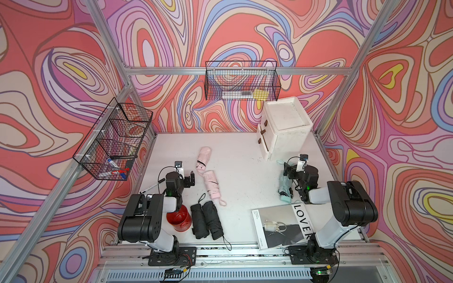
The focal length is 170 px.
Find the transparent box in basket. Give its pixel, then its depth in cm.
(242, 94), 83.8 cm
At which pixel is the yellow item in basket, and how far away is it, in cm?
(258, 93), 92.0 cm
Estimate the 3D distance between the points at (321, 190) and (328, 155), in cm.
62.1
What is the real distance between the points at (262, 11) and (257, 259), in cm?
107.1
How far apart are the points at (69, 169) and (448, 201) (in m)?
1.221
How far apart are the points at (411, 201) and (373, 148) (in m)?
0.253
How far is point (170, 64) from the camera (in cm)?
90.8
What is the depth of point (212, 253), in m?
0.767
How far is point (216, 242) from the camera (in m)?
0.786
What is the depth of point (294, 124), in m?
0.931
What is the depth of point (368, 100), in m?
0.821
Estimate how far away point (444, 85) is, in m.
0.532
